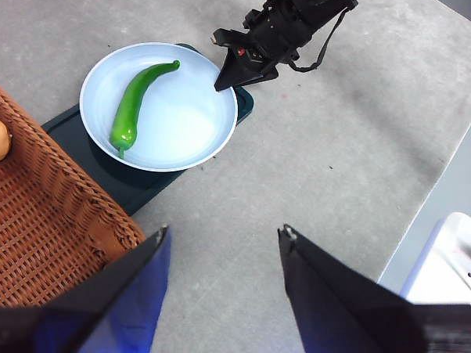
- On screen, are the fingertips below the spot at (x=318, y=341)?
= no
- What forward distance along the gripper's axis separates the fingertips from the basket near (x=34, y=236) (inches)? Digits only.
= 8.3
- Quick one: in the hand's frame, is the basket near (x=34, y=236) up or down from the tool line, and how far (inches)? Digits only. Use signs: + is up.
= -5.1
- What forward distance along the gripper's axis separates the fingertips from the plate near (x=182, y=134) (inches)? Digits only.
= 13.8
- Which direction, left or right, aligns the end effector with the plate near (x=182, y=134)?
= left
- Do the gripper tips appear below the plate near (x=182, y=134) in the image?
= yes
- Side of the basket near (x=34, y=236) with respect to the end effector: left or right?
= left
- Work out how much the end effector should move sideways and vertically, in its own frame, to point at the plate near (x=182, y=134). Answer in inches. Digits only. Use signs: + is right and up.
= -2.3, -2.2
